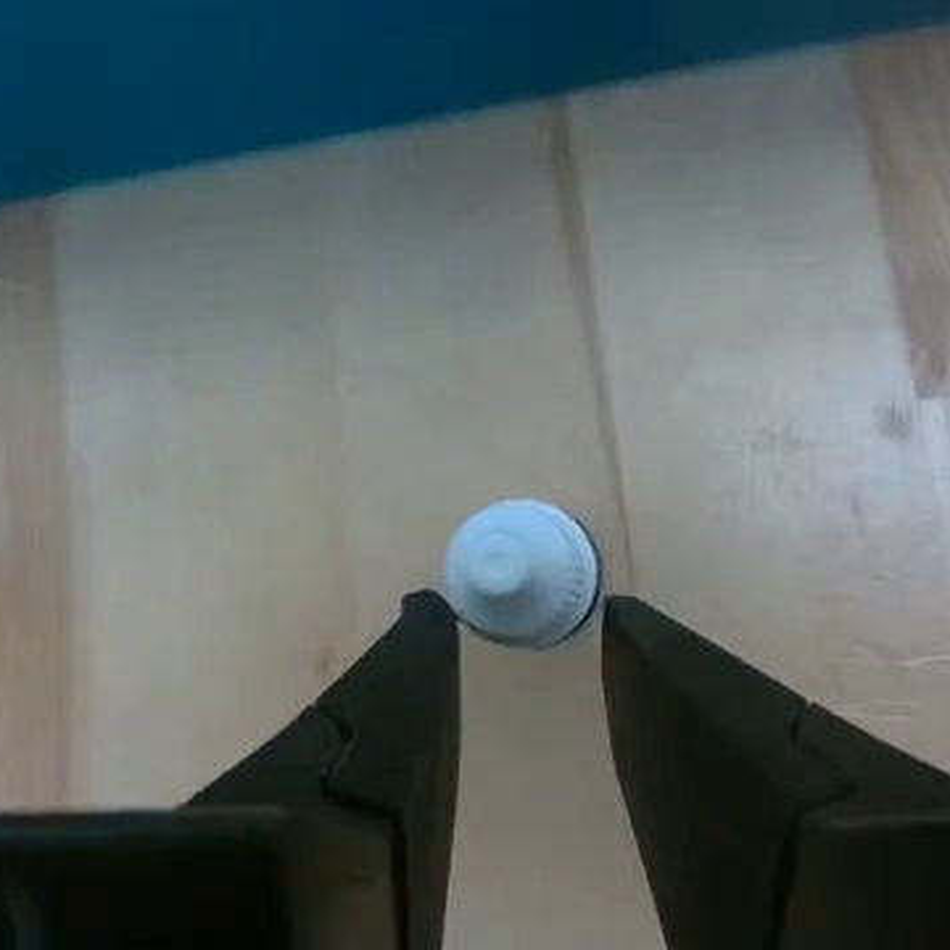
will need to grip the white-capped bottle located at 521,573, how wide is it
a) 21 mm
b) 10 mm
a

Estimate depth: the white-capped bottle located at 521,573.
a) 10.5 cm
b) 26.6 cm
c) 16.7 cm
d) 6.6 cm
a

